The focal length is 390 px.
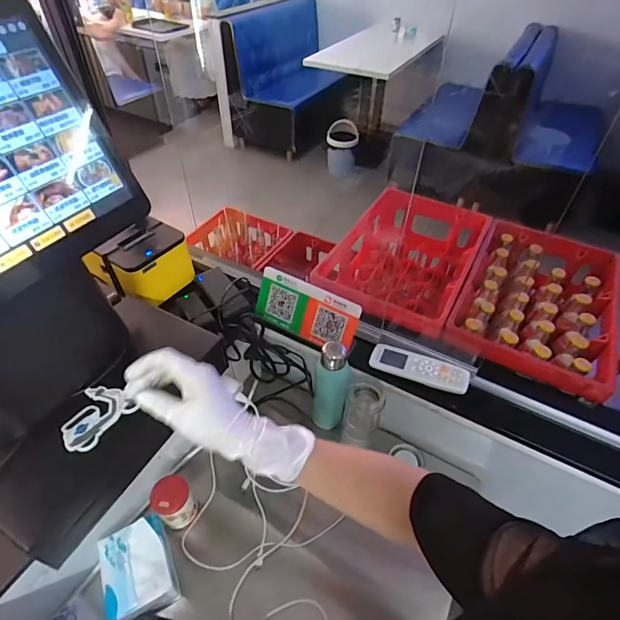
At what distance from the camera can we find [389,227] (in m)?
1.091

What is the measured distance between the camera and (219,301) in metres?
0.740

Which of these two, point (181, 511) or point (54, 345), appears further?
point (181, 511)

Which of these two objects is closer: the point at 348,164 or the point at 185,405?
the point at 185,405

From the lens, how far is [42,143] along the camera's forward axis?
1.351 feet

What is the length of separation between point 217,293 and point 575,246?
0.767m

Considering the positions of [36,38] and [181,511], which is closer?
[36,38]

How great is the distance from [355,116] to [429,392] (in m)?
2.397

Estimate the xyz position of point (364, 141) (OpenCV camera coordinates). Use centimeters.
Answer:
(35.9, -111.7, 261.5)

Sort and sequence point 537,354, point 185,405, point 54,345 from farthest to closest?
point 537,354 → point 54,345 → point 185,405

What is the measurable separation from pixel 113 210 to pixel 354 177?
243.1 cm

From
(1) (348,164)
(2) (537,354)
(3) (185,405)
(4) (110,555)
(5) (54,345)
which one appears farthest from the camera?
(1) (348,164)

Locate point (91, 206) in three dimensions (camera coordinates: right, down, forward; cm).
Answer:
(-25.0, -11.8, 45.2)

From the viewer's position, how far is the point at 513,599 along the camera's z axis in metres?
0.241

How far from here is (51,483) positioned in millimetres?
489

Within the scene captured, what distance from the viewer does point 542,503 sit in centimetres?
68.6

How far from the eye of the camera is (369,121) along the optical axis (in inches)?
101.92

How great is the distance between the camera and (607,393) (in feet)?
2.116

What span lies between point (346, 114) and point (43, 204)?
2.585m

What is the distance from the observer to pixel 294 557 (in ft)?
2.532

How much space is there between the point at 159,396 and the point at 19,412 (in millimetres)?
220

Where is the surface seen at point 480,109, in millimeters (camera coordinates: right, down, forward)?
(909, -1071, 2103)

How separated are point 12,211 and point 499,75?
7.299 feet
